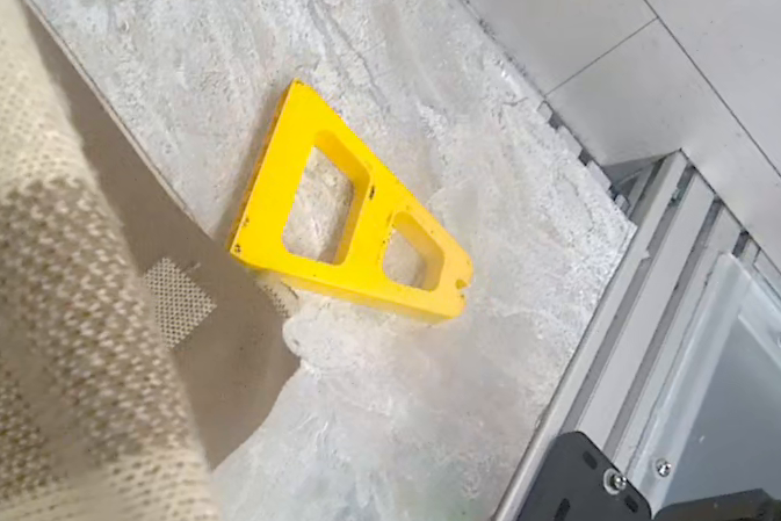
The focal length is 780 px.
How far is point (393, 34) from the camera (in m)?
0.430
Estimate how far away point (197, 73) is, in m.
0.367
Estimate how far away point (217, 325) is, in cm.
34.4
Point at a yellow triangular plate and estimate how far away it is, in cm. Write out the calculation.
Pixel: (348, 225)
Edges: (255, 168), (459, 244)
Span in pixels = √((459 - 255)² + (244 - 168)²) = 218 px
Real span ≈ 11.3 cm
Distance = focal length × real span / span in pixels = 780 × 11.3 / 218 = 40.4 cm
